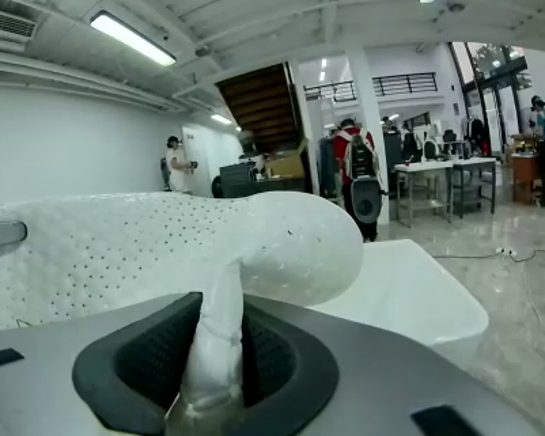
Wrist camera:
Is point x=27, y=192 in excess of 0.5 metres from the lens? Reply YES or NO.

YES

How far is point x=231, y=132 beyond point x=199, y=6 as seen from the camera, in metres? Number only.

4.45

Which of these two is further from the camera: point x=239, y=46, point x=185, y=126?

point x=185, y=126

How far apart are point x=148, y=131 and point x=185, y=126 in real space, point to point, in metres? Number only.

1.23

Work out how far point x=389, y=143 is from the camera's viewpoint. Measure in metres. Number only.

2.90

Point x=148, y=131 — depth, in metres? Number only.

2.98

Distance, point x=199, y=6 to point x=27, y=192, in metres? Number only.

2.67

